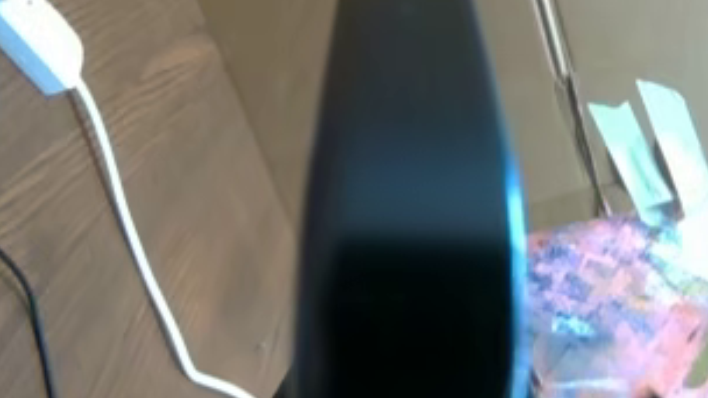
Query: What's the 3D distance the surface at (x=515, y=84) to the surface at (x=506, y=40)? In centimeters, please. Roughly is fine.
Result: 6 cm.
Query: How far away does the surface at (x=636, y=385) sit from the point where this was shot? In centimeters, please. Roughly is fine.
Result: 124 cm.
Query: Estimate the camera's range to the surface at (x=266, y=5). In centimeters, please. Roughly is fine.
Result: 100 cm.
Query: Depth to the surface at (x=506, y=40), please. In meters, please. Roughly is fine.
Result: 0.99 m.
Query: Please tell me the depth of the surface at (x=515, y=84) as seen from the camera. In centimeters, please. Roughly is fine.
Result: 102 cm.
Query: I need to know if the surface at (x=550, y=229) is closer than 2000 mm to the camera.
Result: Yes.
